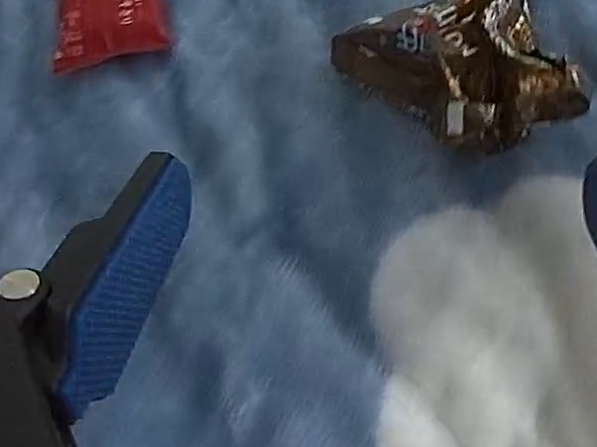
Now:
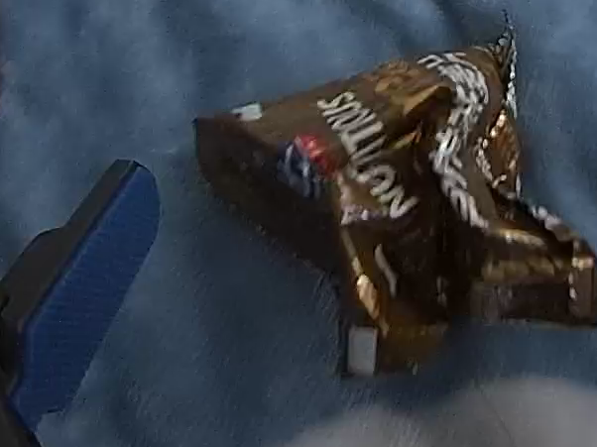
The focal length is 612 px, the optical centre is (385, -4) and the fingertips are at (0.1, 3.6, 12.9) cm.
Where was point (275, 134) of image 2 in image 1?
[392, 23]
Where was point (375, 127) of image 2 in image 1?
[451, 8]
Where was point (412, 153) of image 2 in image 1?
[472, 26]
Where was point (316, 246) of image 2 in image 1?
[417, 95]
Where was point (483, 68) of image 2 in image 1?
out of view
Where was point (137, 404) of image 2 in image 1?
[301, 218]
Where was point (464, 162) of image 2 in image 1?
[501, 31]
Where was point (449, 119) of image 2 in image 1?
[491, 4]
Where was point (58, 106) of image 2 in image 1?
[229, 45]
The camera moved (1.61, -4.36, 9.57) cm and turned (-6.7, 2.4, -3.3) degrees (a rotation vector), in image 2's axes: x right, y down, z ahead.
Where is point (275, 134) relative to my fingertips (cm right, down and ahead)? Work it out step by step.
Match in image 1: (392, 23)
Lens distortion: small
With the camera's turn undone = (392, 23) rotated by (6.7, -2.4, 3.3) degrees = (367, -49)
Disparity in y = -49 − 134 = -183 px
Pixels from centre = -49 − (-4) = -45 px
Depth = (focal length × move down − pixels from centre × move ahead) ÷ disparity = (612 × (-4.36) − (-45) × 9.57) ÷ (-183) = (-2668.32 − (-430.65)) ÷ (-183) = -2237.67 ÷ (-183) = 12.2 cm
Right of the camera = (x − centre x) × depth ÷ focal length = (275 − 385) × 12.2 ÷ 612 = -2.2 cm
Down from the camera = (y − centre y) × depth ÷ focal length = (134 − (-4)) × 12.2 ÷ 612 = 2.8 cm
From the fingertips = (right, down, depth) − fingertips = (-2.2, 2.8, 12.2) − (0.1, 3.6, 12.9) = (-2.3, -0.8, -0.7) cm
Between the fingers? maybe
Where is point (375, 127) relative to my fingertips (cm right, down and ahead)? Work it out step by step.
Match in image 1: (451, 8)
Lens distortion: small
With the camera's turn undone = (451, 8) rotated by (6.7, -2.4, 3.3) degrees = (427, -61)
Disparity in y = -61 − 127 = -188 px
Pixels from centre = -61 − (-4) = -57 px
Depth = (focal length × move down − pixels from centre × move ahead) ÷ disparity = (612 × (-4.36) − (-57) × 9.57) ÷ (-188) = (-2668.32 − (-545.49)) ÷ (-188) = -2122.83 ÷ (-188) = 11.3 cm
Right of the camera = (x − centre x) × depth ÷ focal length = (375 − 385) × 11.3 ÷ 612 = -0.2 cm
Down from the camera = (y − centre y) × depth ÷ focal length = (127 − (-4)) × 11.3 ÷ 612 = 2.4 cm
From the fingertips = (right, down, depth) − fingertips = (-0.2, 2.4, 11.3) − (0.1, 3.6, 12.9) = (-0.3, -1.2, -1.6) cm
Between the fingers? maybe
